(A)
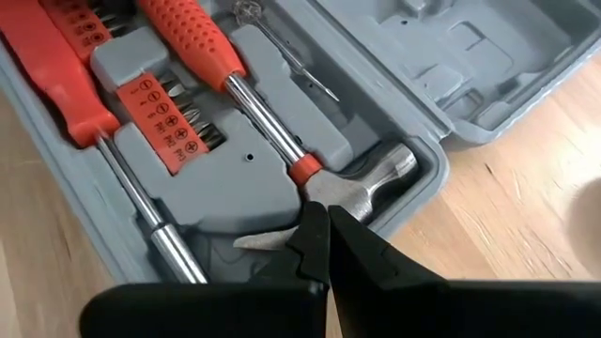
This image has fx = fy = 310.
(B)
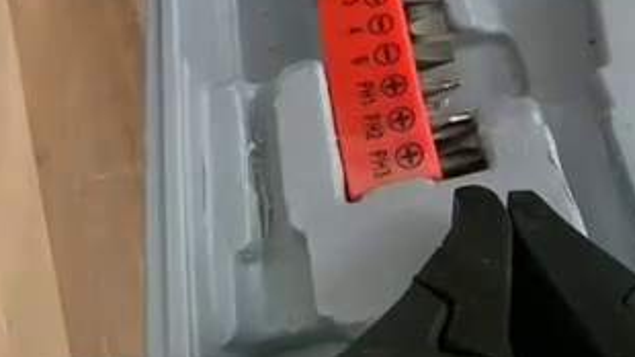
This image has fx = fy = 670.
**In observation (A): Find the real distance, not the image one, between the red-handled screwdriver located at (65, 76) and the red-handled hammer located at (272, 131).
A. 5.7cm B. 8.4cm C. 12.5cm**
B

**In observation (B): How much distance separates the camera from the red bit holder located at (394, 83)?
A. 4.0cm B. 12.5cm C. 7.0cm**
B

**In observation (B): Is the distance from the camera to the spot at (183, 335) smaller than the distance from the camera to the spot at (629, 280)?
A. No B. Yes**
A

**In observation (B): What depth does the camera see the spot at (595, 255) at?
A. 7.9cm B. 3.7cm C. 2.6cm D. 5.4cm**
A

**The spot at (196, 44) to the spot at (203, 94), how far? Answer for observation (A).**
1.9cm

